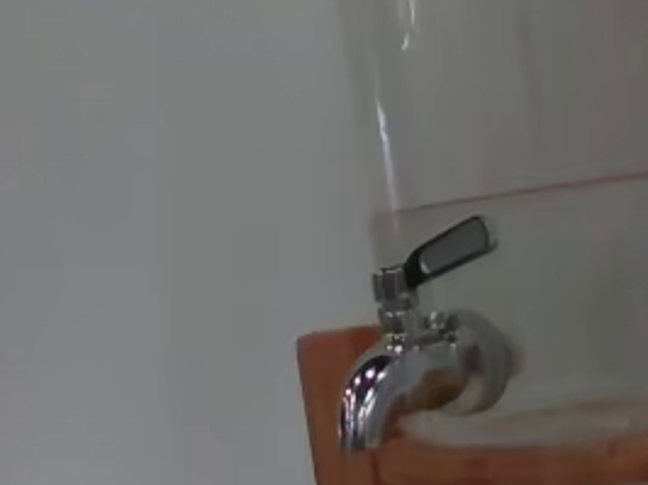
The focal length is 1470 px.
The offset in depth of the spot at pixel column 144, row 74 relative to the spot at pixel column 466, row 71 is 33.6 cm.
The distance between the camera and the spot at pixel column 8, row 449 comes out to 92.1 cm.
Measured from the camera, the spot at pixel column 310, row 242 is 73.3 cm away.
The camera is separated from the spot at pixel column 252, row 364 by 77.1 cm.
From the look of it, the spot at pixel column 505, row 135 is 45.5 cm from the camera.
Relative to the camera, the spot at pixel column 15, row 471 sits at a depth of 91.8 cm.
